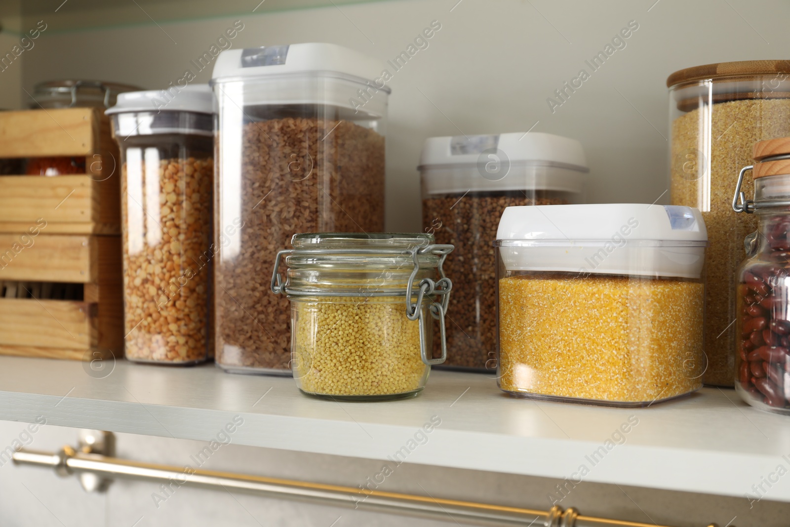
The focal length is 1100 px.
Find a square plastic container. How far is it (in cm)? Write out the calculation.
Position in the image: (479, 210)
Endpoints: (446, 367), (512, 134)
Size in pixels = sqrt((512 - 446)^2 + (367 - 134)^2) = 242 px
Actual size ≈ 14.5 cm
Distance = focal length * actual size / size in pixels = 1100 * 14.5 / 242 = 65.9 cm
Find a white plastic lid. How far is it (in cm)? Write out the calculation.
Position in the image: (604, 239)
Endpoints: (497, 236), (705, 242)
Size in pixels = sqrt((705 - 497)^2 + (242 - 236)^2) = 208 px
Actual size ≈ 10.7 cm
Distance = focal length * actual size / size in pixels = 1100 * 10.7 / 208 = 56.6 cm
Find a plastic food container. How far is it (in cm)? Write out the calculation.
Position in the image: (288, 179)
Endpoints: (240, 371), (323, 43)
Size in pixels = sqrt((323 - 240)^2 + (371 - 43)^2) = 338 px
Actual size ≈ 20.0 cm
Distance = focal length * actual size / size in pixels = 1100 * 20.0 / 338 = 65.1 cm
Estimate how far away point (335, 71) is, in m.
0.640
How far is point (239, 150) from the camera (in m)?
0.654
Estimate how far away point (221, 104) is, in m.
0.662
